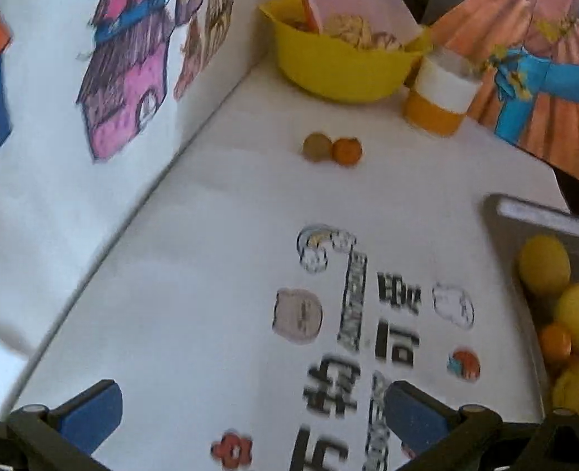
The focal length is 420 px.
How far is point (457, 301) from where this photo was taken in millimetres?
309

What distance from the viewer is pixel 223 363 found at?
224mm

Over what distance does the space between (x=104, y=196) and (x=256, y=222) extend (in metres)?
0.130

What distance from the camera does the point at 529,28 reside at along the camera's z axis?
2.166ft

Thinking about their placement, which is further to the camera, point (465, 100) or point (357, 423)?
point (465, 100)

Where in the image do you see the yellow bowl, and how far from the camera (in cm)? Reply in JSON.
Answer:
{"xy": [338, 64], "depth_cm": 43.1}

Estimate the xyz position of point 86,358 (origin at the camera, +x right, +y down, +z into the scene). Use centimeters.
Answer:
(-11.3, 6.7, 20.2)

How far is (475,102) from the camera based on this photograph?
31.85 inches

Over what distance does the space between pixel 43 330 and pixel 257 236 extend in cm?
16.4

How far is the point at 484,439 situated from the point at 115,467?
0.564ft

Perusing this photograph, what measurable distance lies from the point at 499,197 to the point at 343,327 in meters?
0.275

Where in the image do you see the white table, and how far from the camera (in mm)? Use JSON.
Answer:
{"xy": [194, 243], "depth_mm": 283}

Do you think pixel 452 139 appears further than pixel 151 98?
Yes

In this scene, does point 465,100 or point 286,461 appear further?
point 465,100

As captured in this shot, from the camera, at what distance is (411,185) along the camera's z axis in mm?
410

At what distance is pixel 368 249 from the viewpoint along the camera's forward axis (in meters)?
0.325

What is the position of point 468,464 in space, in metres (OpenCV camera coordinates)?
(0.038, 0.045, 0.068)

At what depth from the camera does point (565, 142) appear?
79.5cm

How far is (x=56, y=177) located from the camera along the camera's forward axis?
0.544 feet
